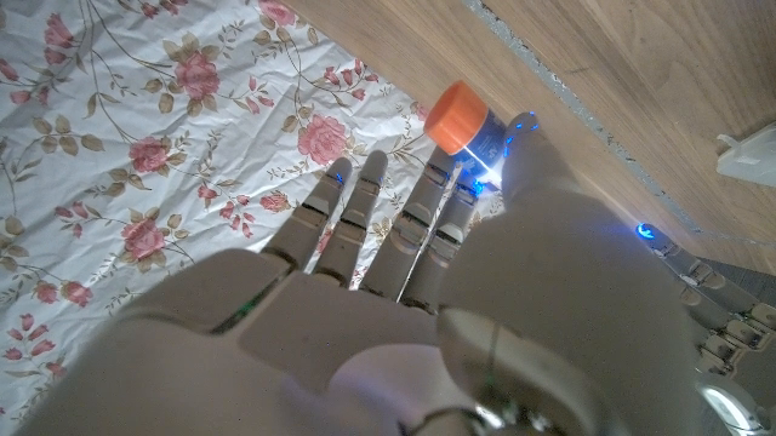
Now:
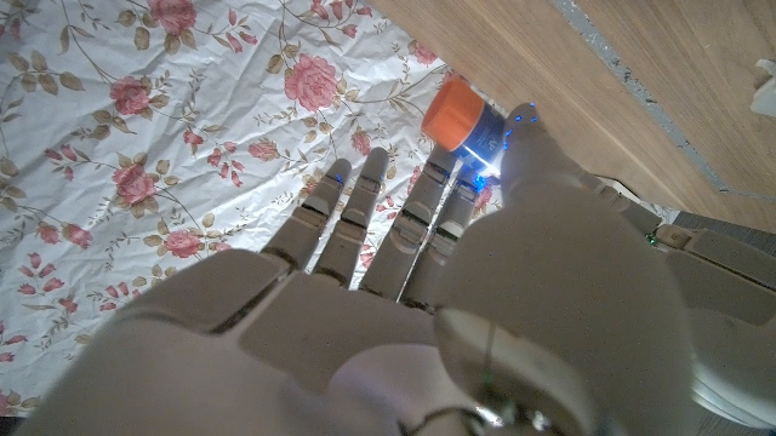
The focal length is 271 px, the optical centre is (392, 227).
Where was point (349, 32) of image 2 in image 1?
[358, 95]
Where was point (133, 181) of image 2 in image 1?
[143, 235]
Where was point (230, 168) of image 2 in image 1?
[242, 220]
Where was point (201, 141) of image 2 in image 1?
[215, 195]
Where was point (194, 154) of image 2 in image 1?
[207, 207]
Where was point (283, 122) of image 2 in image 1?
[294, 176]
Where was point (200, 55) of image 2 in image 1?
[220, 116]
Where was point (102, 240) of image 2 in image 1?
[103, 297]
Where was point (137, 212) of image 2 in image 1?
[144, 267]
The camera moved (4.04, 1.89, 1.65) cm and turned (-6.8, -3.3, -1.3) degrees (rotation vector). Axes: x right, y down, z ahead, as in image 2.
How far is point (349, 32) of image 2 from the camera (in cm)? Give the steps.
Match in image 1: (358, 95)
Lens distortion: small, but non-square pixels can throw off triangulation
Depth ≈ 43.4 cm
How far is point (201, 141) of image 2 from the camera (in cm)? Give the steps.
Match in image 1: (215, 195)
Lens distortion: small
Without the rotation = (215, 195) rotated by (6.8, 3.3, 1.3) degrees = (234, 160)
Disparity in x = 234 − 201 = 33 px
Pixels from centre = 234 − 392 = -158 px
Depth = (focal length × move right − pixels from centre × move ahead) ÷ disparity = (271 × 4.04 − (-158) × 1.65) ÷ 33 = (1094.84 − (-260.7)) ÷ 33 = 1355.54 ÷ 33 = 41.1 cm
